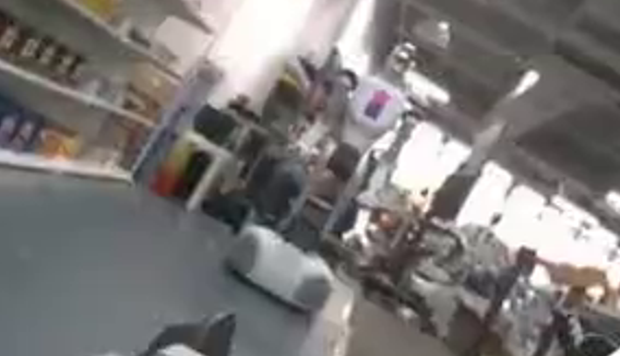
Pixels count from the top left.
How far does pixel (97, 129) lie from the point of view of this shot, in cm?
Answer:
approximately 444 cm
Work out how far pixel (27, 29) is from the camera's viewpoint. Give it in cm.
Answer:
approximately 295 cm
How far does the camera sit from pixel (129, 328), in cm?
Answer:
approximately 233 cm
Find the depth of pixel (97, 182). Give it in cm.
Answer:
approximately 480 cm
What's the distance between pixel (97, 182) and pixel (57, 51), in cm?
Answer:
approximately 156 cm
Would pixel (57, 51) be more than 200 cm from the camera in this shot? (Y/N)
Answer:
Y
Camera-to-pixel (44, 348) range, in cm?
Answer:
approximately 177 cm
